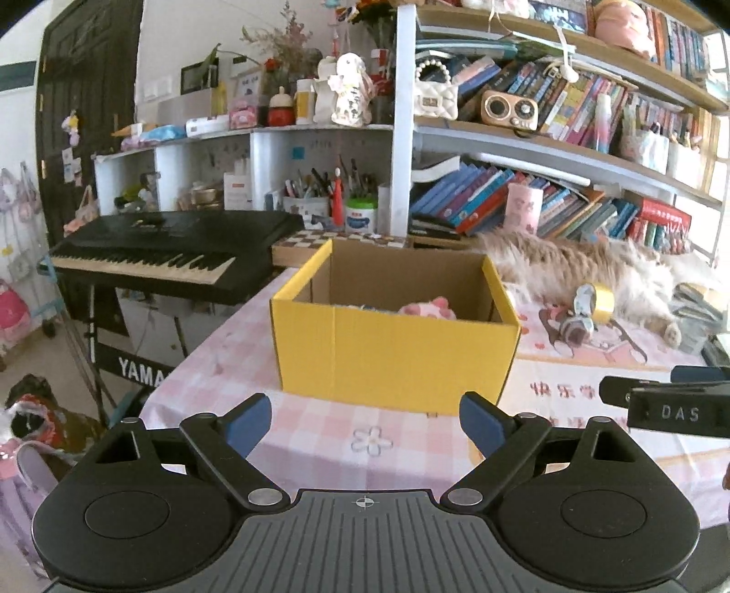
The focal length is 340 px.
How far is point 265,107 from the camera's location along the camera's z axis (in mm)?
769

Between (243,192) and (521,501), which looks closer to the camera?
(521,501)

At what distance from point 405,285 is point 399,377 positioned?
0.206m

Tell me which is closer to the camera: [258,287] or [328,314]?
[328,314]

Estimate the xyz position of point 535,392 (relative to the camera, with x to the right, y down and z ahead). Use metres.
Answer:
(0.209, 0.096, 0.379)

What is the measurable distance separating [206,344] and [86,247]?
0.791 m

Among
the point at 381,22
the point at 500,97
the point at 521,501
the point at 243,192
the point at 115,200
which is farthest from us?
the point at 115,200

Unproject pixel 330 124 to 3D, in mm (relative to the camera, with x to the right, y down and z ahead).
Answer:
(-82, -425, 677)

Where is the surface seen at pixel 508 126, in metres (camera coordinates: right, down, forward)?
(0.312, -0.415, 0.624)

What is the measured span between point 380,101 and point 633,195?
74.7cm

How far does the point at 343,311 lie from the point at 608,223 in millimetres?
808

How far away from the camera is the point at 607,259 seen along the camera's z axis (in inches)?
22.52

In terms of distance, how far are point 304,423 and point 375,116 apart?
72.6 cm

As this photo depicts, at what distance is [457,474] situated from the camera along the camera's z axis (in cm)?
28.0

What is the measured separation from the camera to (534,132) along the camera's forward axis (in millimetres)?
632

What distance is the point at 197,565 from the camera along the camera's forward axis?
3.8 cm

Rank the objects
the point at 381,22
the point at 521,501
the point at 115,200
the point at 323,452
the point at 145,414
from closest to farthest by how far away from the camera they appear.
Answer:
the point at 521,501 → the point at 323,452 → the point at 145,414 → the point at 381,22 → the point at 115,200

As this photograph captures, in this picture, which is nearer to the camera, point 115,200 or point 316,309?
point 316,309

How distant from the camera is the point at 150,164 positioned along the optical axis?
1.084 metres

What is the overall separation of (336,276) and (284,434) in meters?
0.270

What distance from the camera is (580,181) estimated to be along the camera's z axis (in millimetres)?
679

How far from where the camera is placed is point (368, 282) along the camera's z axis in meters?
0.513

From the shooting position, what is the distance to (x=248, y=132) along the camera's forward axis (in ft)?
2.588
